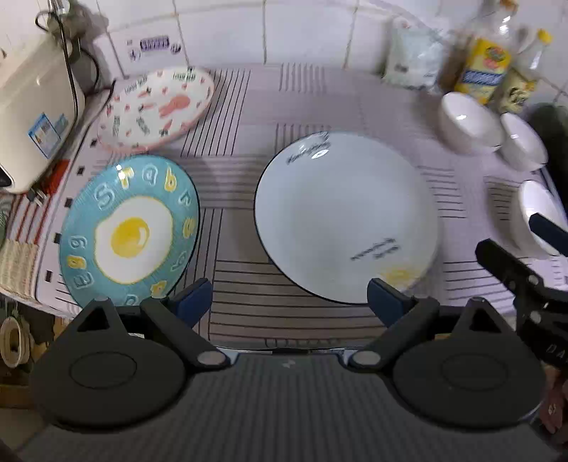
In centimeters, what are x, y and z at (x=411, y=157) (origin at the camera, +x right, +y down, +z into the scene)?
(17.0, -9.4, 30.9)

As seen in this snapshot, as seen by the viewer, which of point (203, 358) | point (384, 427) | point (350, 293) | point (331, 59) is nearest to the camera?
point (384, 427)

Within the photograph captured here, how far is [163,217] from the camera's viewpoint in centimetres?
26.6

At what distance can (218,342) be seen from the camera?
0.747 ft

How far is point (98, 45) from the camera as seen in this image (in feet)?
1.026

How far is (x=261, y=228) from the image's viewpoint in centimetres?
24.3

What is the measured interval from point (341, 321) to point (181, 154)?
0.879ft

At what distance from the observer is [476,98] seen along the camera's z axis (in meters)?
0.356

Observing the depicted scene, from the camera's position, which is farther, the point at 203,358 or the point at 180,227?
the point at 180,227

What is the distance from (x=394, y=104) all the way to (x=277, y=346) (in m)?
0.373

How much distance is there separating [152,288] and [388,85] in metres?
0.458

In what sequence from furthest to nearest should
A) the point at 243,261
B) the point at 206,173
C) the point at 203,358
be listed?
the point at 206,173, the point at 243,261, the point at 203,358

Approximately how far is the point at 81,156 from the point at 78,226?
0.484 ft

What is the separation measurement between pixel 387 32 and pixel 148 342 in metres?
0.553

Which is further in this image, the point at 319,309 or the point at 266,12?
the point at 266,12

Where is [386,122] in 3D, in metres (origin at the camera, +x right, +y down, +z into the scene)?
(0.148, -0.150, 0.331)

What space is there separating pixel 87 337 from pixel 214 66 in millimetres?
469

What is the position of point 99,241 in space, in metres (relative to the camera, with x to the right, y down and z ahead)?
(-0.219, 0.016, 0.255)

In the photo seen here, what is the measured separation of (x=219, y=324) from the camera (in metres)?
0.232

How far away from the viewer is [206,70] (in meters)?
0.387

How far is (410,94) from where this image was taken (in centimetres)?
36.7

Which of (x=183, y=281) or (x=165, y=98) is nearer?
(x=183, y=281)

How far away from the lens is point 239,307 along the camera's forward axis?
0.238m
